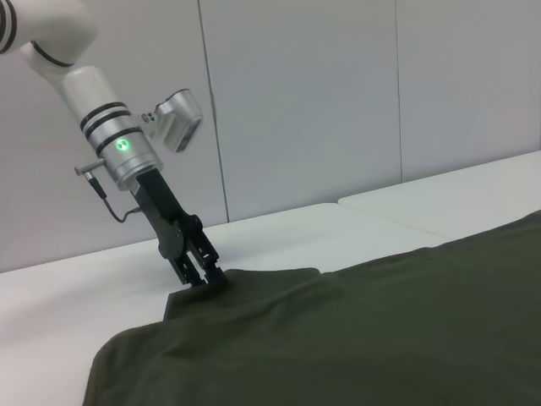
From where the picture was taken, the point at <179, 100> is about 60.7cm away.
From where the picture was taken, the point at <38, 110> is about 75.3cm away.
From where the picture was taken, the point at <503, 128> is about 116.1cm away.
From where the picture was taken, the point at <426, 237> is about 72.8cm away.
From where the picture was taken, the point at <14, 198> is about 76.4cm away.
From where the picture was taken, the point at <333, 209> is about 93.4cm away.
